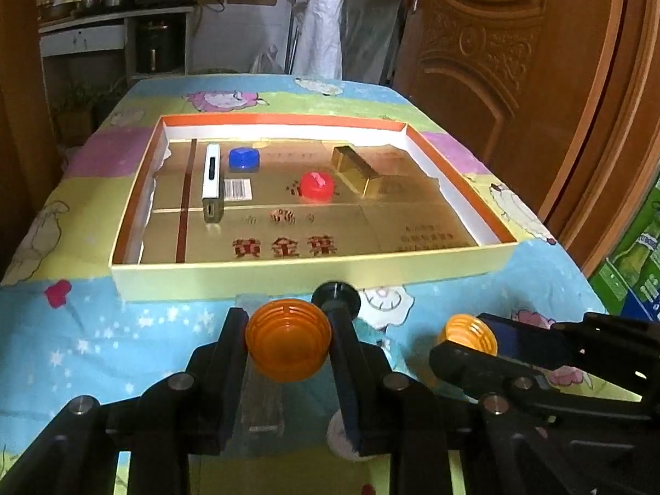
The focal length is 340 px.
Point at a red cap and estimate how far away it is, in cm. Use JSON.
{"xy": [316, 185], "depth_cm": 28.2}
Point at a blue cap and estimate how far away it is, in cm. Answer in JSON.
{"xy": [243, 157], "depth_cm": 31.2}
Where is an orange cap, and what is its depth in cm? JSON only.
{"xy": [286, 333], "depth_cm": 11.1}
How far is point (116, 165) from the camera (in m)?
0.31
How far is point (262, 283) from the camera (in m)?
0.20
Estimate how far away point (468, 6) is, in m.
0.68
